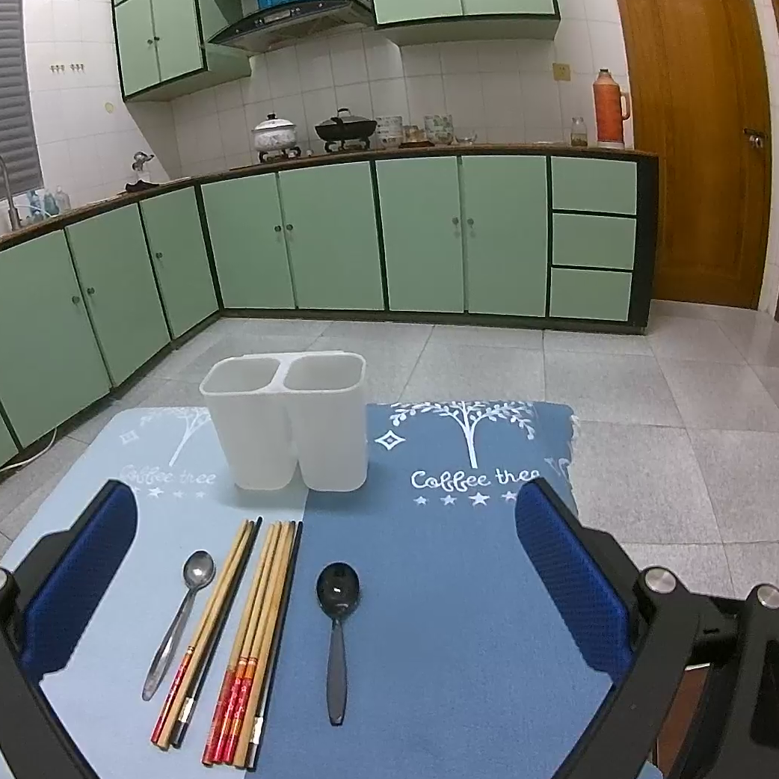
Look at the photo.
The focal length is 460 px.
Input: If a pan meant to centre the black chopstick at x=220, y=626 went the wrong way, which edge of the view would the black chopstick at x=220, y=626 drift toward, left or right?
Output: left
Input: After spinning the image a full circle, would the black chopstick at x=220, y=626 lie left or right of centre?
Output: left
